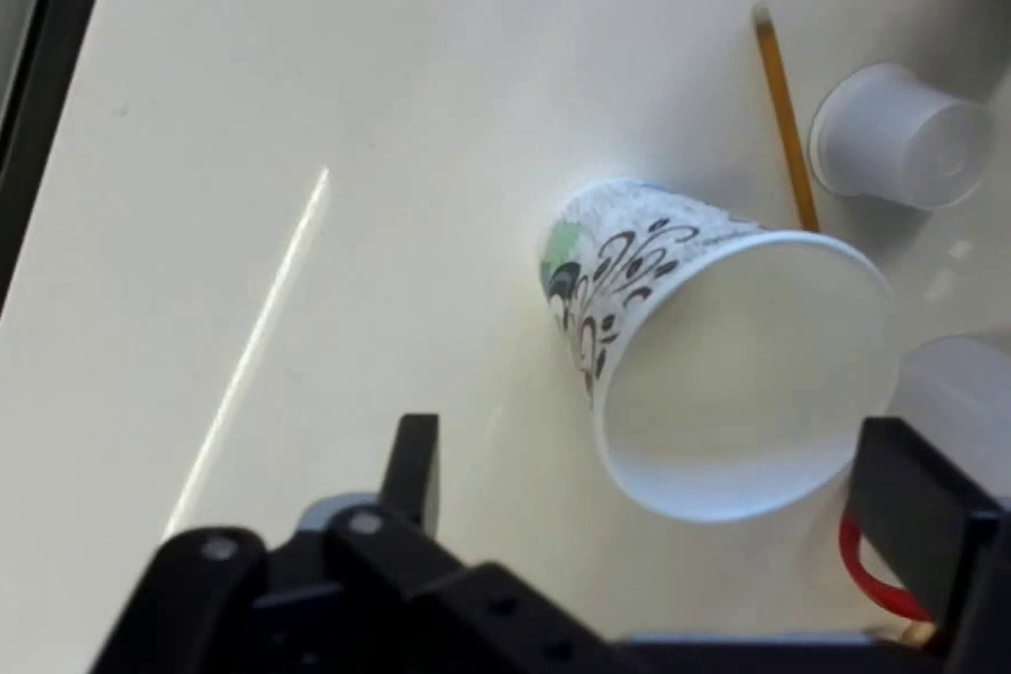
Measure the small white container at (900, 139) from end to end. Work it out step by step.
Actual span ≈ 6.0 cm
Opposite edges: (813, 119), (989, 151)
Span in the image = √((989 − 813)² + (151 − 119)²) = 179 px
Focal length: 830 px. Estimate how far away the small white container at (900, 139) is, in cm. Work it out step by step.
Distance from the camera = focal length × actual span ÷ span in the image = 830 × 6.0 ÷ 179 = 27.8 cm
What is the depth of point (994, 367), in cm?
33.7
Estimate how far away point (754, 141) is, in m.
0.311
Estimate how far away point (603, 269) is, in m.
0.248
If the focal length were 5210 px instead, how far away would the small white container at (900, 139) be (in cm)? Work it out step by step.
Distance from the camera = focal length × actual span ÷ span in the image = 5210 × 6.0 ÷ 179 = 174.6 cm
